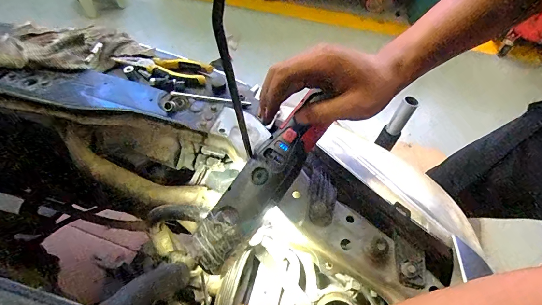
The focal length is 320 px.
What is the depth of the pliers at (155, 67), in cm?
58.3
